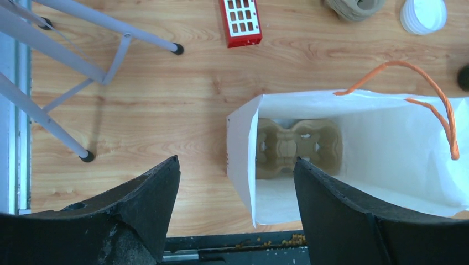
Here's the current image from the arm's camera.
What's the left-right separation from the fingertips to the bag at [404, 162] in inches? 8.1 inches to the right
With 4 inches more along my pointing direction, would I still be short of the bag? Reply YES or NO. NO
